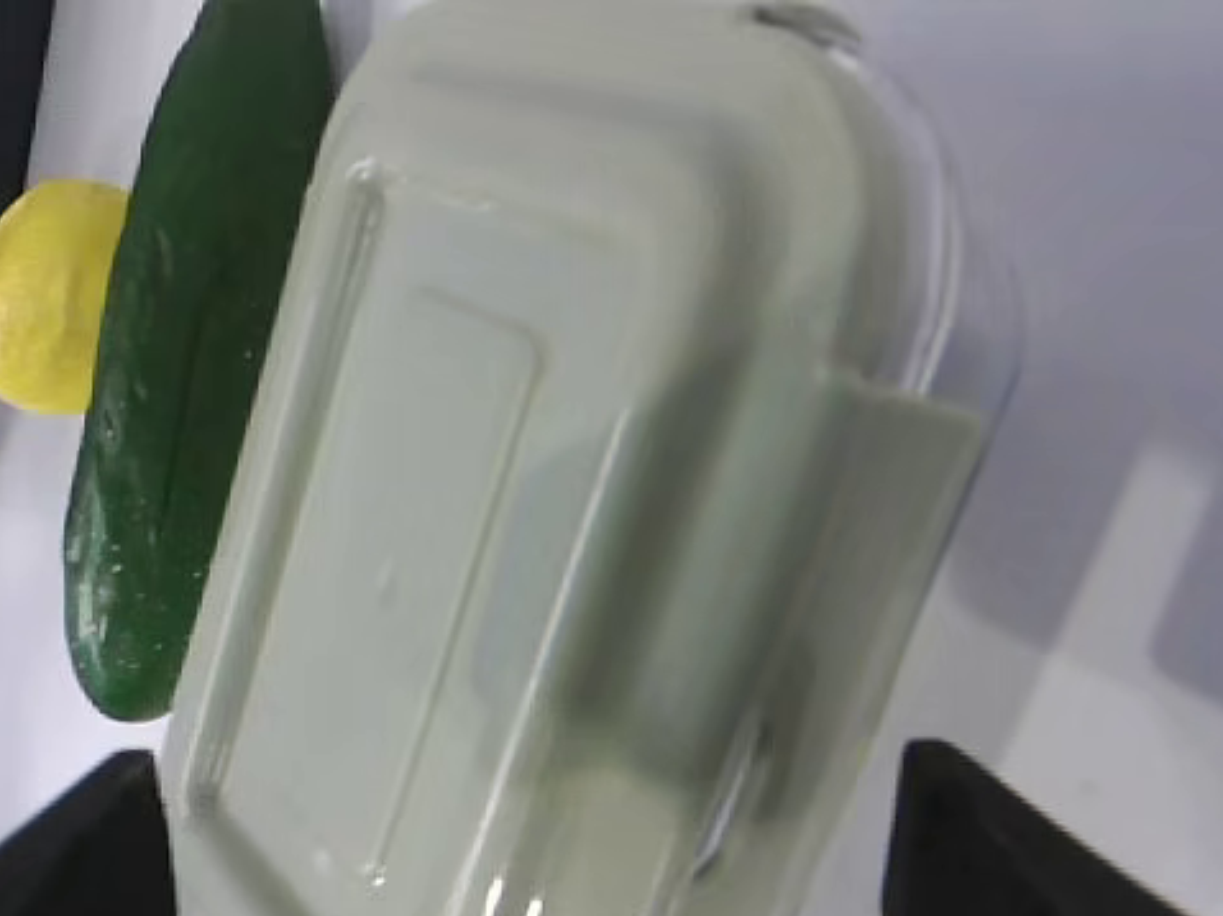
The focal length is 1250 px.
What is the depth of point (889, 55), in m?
0.172
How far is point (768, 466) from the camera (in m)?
0.113
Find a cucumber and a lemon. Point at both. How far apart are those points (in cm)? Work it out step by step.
Cucumber: at (241, 108), depth ≈ 25.5 cm
Lemon: at (31, 313), depth ≈ 32.4 cm
Offset across the image ≈ 7.5 cm
Depth offset = 32.4 − 25.5 = 6.9 cm
Distance = √(offset across the image² + depth offset²) = √(7.5² + 6.9²) = 10.2 cm
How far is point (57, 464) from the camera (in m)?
0.391
